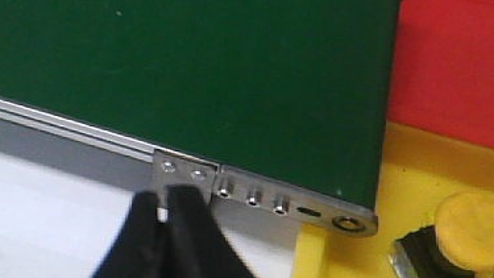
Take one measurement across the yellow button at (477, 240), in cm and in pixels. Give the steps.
Actual span ≈ 3.6 cm
Endpoints: (477, 193), (477, 270)
Span in pixels = 270 − 193 = 77 px
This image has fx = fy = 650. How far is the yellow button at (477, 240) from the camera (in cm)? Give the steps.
Distance = focal length × actual span ÷ span in pixels = 650 × 3.6 ÷ 77 = 30.4 cm
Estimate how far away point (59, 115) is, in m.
0.332
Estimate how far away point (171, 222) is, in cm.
9.8
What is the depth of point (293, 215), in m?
0.327
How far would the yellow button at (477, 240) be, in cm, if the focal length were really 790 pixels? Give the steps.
Distance = focal length × actual span ÷ span in pixels = 790 × 3.6 ÷ 77 = 36.9 cm
